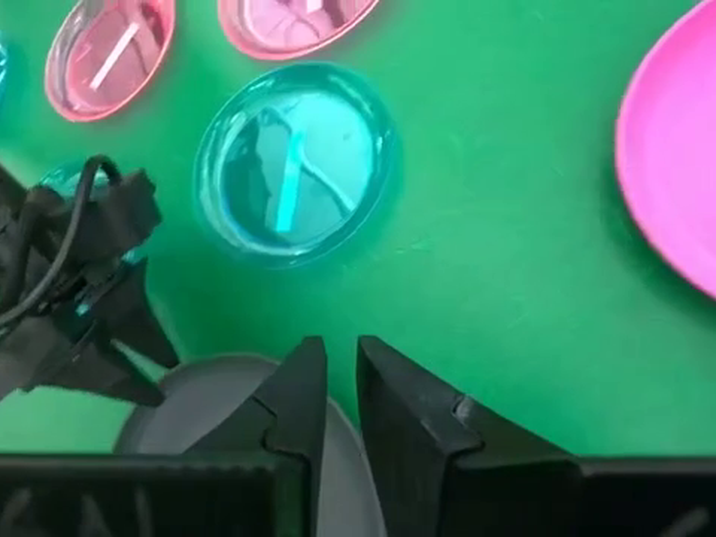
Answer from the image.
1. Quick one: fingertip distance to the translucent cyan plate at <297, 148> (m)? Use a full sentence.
Measured from the fingertips, the translucent cyan plate at <297, 148> is 0.27 m away.
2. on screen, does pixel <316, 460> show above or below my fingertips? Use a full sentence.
Pixel <316, 460> appears below the fingertips in the frame.
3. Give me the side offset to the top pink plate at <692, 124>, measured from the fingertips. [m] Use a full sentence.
The lateral move that lines the hand up with the top pink plate at <692, 124> is 0.20 m right.
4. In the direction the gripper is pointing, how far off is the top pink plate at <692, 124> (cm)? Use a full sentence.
The gripper's remaining advance to be level with the top pink plate at <692, 124> is 16 cm.
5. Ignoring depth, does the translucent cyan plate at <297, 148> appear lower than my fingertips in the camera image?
No.
